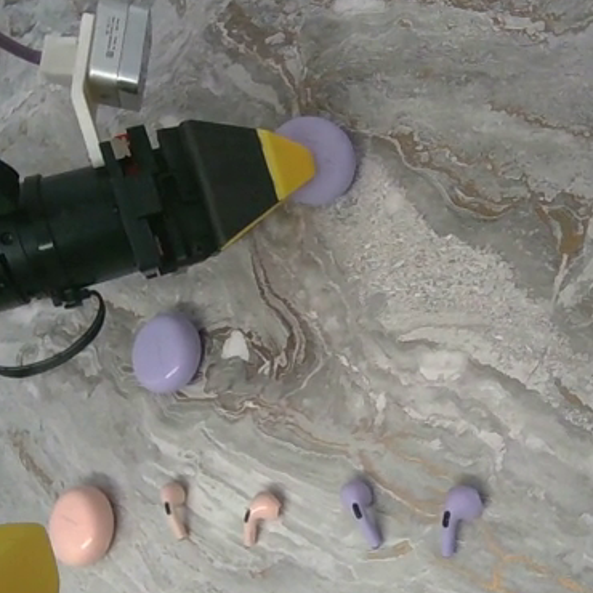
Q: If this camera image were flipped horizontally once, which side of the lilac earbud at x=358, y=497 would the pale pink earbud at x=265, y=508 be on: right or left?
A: Right.
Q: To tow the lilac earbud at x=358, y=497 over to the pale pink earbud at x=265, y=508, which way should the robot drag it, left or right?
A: Left.
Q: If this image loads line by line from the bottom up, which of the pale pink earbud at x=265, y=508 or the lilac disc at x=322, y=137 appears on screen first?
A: The pale pink earbud.
